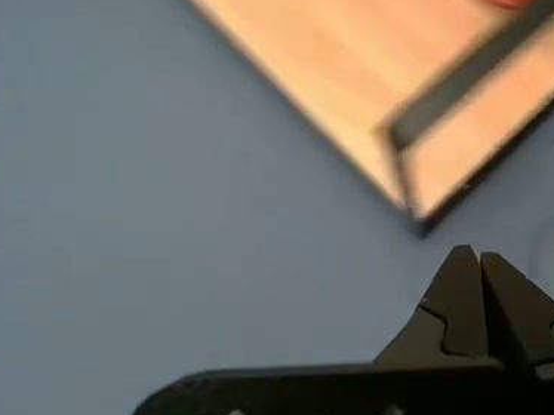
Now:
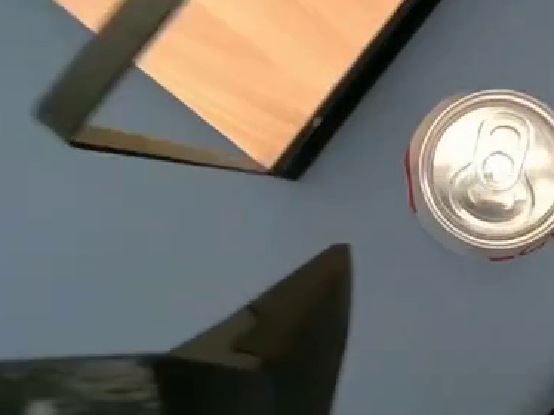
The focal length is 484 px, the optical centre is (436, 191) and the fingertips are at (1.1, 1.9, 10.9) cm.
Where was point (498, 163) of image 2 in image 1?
out of view
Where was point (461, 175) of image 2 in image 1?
out of view
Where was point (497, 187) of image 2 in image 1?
out of view
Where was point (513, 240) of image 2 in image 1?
out of view
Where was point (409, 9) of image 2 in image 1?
[551, 100]
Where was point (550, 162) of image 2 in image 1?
out of view
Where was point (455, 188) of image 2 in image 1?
out of view
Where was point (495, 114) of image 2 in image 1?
out of view
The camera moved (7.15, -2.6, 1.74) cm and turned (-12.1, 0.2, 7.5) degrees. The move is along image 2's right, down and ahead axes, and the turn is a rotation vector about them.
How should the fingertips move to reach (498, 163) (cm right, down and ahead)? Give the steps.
In image 1: out of view, so can't triangulate
Estimated depth ≈ 16.2 cm
Right of the camera = (x - centre x) · depth / focal length = (498 - 436) · 16.2 / 484 = 2.1 cm
Down from the camera = (y - centre y) · depth / focal length = (163 - 191) · 16.2 / 484 = -0.9 cm
Offset = (right, down, depth) - fingertips = (2.1, -0.9, 16.2) - (1.1, 1.9, 10.9) = (1.0, -2.8, 5.3) cm
If I closed now, would that point be between the fingertips? no
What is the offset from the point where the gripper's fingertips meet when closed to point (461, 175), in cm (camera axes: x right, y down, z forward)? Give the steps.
In image 1: out of view, so can't triangulate
Estimated depth ≈ 16.3 cm
Right of the camera = (x - centre x) · depth / focal length = (461 - 436) · 16.3 / 484 = 0.8 cm
Down from the camera = (y - centre y) · depth / focal length = (175 - 191) · 16.3 / 484 = -0.5 cm
Offset = (right, down, depth) - fingertips = (0.8, -0.5, 16.3) - (1.1, 1.9, 10.9) = (-0.3, -2.4, 5.4) cm
If I closed now, would that point be between the fingertips? no
